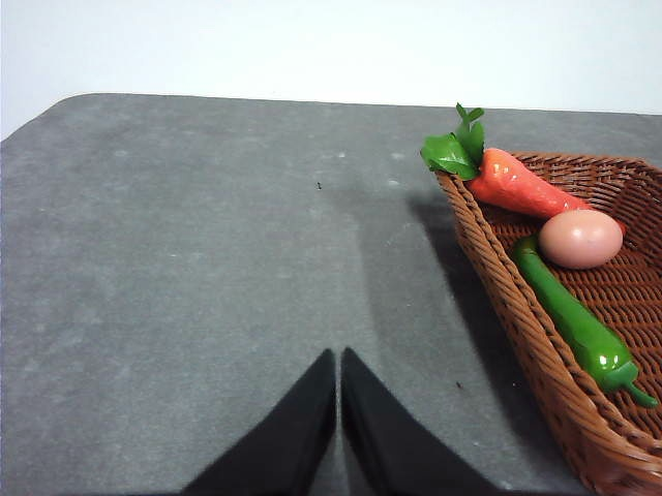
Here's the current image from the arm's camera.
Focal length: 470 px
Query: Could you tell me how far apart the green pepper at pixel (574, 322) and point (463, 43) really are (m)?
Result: 0.557m
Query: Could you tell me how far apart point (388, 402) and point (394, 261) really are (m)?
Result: 0.284m
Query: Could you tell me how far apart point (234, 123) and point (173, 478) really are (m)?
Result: 0.484m
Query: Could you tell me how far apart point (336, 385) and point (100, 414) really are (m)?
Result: 0.123m
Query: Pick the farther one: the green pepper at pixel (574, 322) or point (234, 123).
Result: Point (234, 123)
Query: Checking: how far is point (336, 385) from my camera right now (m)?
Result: 0.266m
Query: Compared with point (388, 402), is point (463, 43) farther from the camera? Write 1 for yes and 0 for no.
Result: 1
